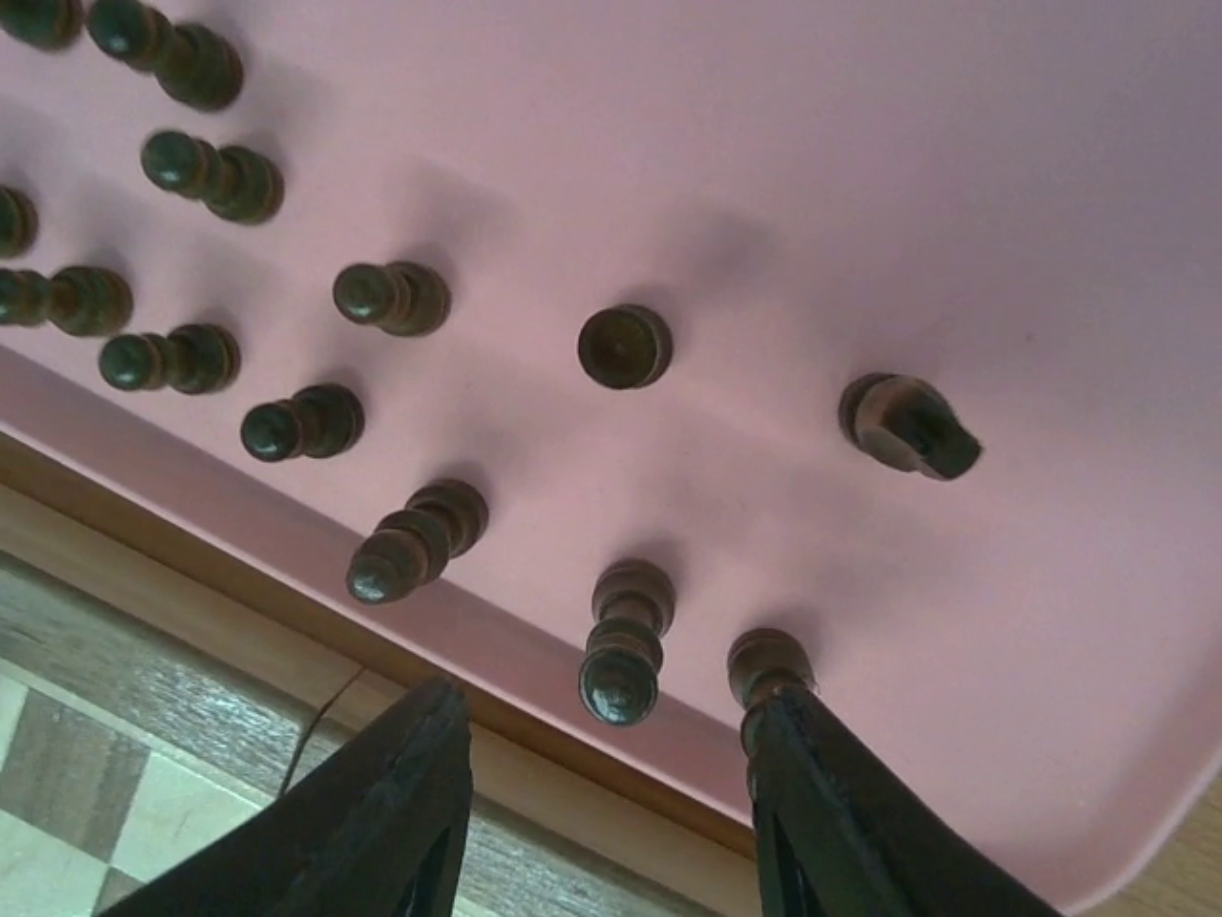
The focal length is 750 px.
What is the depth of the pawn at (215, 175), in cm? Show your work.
Physical size ≈ 2.6 cm
Opposite edges: (146, 145), (279, 203)
Size in pixels = sqrt((279 - 146)^2 + (203 - 145)^2) = 145 px
Distance = focal length * physical size / size in pixels = 750 * 2.6 / 145 = 13.4 cm
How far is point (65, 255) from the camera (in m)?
0.162
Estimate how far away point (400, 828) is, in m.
0.068
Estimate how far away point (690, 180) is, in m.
0.145
